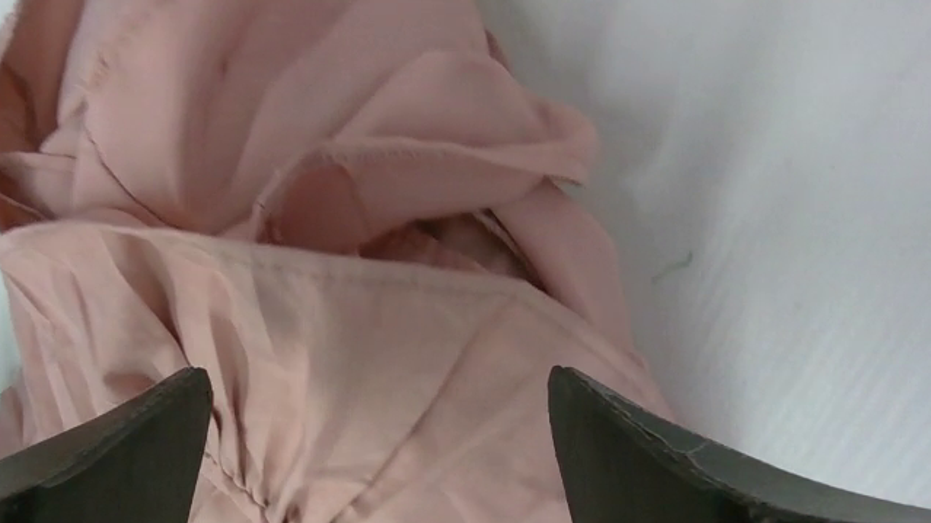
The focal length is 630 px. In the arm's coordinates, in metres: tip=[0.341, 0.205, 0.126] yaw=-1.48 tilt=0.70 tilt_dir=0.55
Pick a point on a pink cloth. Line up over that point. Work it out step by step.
Pink cloth: pixel (271, 153)
Spot straight below the gripper: (412, 342)
Gap right in the image ≈ -0.041 m
Gap up in the image ≈ 0.051 m
Image right, in the arm's axes = (cos(yaw), sin(yaw)) = (cos(-1.48), sin(-1.48)) = (0.091, -0.996)
Image up, in the arm's axes = (-sin(yaw), cos(yaw)) = (0.996, 0.091)
Move = gap right × image right + gap up × image up = -0.041 × (0.091, -0.996) + 0.051 × (0.996, 0.091) = (0.047, 0.045) m
Target = tip + move = (0.341, 0.205) + (0.047, 0.045) = (0.388, 0.250) m
Distance to move = √(0.047² + 0.045²) = 0.065 m
Lined up before moving (within 0.02 m)? 0.065 ≥ 0.02, so no
